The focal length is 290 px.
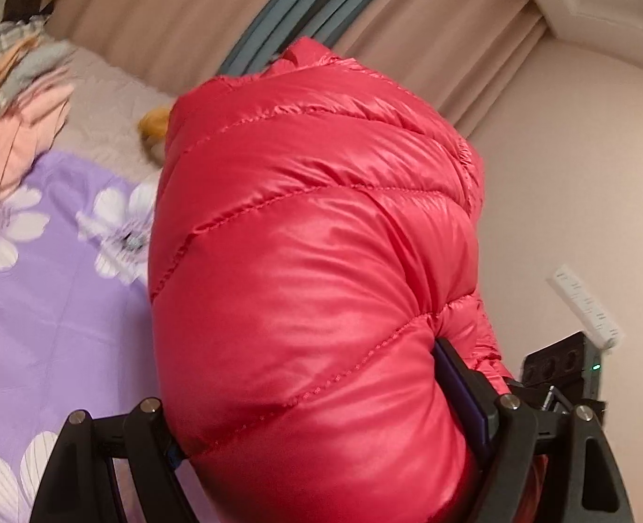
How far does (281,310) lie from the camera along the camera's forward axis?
0.211ft

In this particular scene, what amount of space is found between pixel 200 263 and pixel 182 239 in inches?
0.45

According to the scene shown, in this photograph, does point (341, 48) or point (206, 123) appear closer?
point (206, 123)

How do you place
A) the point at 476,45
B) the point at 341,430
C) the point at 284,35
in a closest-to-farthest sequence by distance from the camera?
the point at 341,430, the point at 284,35, the point at 476,45

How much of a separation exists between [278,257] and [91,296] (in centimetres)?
33.8

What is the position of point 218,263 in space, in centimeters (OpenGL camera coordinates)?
(-2.6, 0.0, -7.0)

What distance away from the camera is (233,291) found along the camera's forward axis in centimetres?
6.7

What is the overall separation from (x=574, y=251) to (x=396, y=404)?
117.6 cm

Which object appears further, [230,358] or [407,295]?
[407,295]

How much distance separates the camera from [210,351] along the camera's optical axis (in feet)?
0.21

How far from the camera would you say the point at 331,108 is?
0.09 m

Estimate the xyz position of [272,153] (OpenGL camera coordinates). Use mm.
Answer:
(-15, 32, -80)

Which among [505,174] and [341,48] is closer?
[341,48]

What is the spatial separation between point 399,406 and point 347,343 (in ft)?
0.07

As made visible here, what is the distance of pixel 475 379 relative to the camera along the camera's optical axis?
0.243 feet

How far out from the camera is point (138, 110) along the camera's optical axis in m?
0.60

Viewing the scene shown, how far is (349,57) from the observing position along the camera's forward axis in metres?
0.97

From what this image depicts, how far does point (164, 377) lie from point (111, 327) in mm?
274

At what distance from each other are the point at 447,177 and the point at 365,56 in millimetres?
1218

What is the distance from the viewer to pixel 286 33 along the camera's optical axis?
33.64 inches

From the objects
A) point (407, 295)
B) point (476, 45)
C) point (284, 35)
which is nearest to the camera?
point (407, 295)

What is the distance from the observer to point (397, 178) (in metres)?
0.09

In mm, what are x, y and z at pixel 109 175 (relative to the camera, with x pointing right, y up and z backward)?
(-361, 146, -371)
